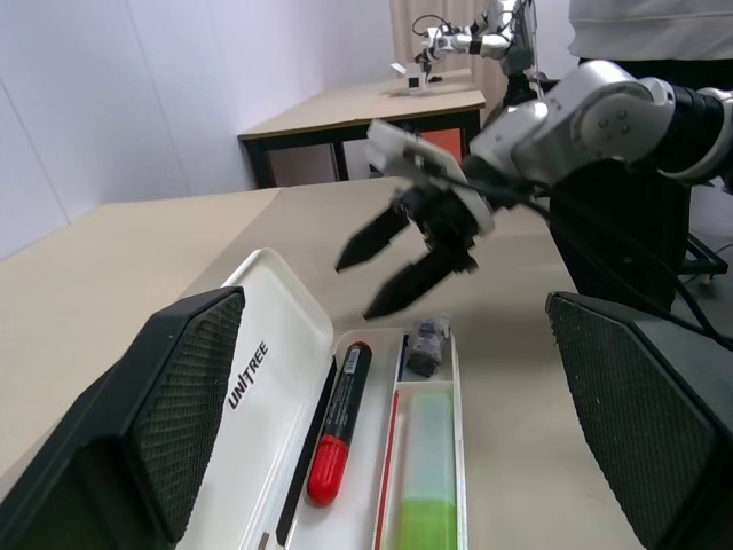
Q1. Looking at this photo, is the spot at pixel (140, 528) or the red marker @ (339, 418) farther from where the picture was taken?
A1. The red marker @ (339, 418).

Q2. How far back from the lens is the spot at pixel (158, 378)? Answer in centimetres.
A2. 6.3 cm.

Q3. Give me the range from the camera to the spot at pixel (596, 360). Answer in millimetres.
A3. 81 mm.

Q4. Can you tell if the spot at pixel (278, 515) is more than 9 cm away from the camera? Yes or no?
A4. Yes.

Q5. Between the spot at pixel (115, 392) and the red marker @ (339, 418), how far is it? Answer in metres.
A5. 0.206 m.

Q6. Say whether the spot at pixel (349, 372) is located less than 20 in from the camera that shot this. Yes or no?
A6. Yes.

